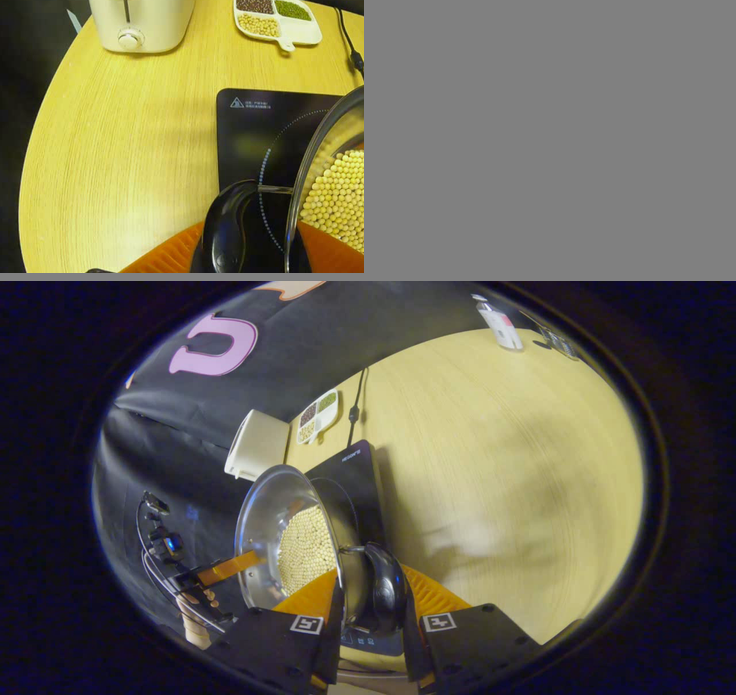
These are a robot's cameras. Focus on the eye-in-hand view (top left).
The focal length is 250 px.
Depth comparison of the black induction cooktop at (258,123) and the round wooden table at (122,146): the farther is the round wooden table.
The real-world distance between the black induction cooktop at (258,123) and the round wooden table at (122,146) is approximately 14.7 cm.
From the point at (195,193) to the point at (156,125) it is 9.4 cm.
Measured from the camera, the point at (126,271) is 8.8 cm away.
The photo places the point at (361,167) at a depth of 17.0 cm.
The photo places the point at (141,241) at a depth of 21.9 cm.
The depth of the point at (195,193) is 23.5 cm.
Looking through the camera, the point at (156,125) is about 27.1 cm away.
